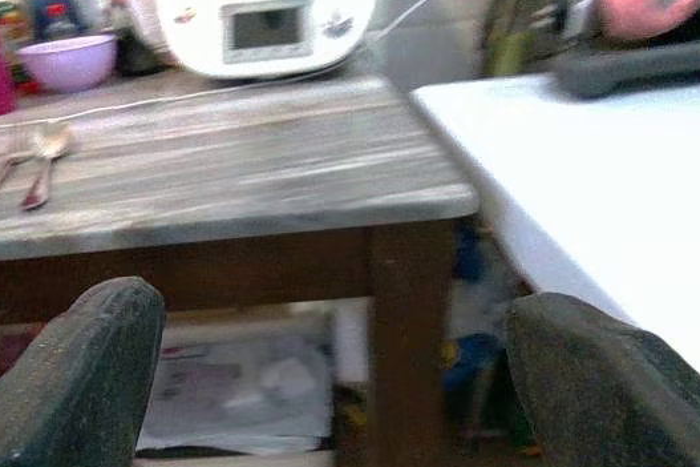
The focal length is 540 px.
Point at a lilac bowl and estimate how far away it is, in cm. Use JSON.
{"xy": [76, 64], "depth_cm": 80.3}
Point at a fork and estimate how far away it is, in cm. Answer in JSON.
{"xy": [20, 152], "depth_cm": 55.5}
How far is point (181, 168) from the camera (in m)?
0.47
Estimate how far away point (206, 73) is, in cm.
73.0
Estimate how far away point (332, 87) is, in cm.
69.5
